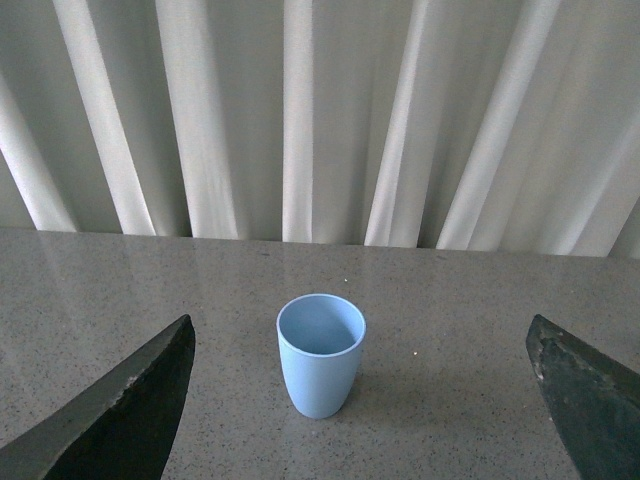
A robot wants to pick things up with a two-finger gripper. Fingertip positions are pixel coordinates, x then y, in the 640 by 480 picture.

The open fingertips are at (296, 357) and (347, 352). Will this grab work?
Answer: No

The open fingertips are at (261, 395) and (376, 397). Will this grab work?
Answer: No

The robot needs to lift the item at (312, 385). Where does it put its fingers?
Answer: [[270, 343], [370, 346]]

